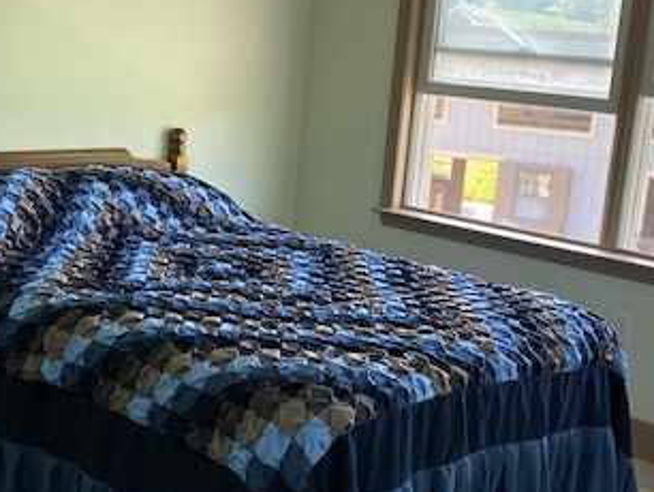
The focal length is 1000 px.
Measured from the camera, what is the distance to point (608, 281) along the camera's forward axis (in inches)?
149

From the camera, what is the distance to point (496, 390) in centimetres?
250

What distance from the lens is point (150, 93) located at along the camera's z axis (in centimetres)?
397

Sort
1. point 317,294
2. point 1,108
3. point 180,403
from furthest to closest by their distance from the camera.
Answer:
point 1,108, point 317,294, point 180,403

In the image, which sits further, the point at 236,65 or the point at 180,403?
the point at 236,65

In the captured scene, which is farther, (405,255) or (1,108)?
(405,255)

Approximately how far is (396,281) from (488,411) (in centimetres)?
67

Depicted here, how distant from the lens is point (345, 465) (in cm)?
202

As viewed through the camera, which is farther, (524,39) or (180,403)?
(524,39)

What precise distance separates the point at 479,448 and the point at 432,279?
733 mm

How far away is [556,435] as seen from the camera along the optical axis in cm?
272

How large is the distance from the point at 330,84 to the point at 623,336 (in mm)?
1732

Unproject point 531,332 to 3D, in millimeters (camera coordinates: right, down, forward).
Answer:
(540, 230, 2681)

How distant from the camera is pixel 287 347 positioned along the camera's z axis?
7.61 feet

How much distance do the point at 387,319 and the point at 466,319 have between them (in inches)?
8.8

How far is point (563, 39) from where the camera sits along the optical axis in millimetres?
3944

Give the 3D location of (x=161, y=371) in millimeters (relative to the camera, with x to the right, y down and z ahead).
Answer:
(-372, 280, 2221)

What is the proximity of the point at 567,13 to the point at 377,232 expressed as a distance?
1.23 m

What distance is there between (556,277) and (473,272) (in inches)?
15.0

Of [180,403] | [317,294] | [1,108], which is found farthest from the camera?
[1,108]

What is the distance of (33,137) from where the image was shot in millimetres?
3591

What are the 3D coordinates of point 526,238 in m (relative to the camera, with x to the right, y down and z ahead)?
(0.79, -0.03, 4.01)

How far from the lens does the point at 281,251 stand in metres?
3.33
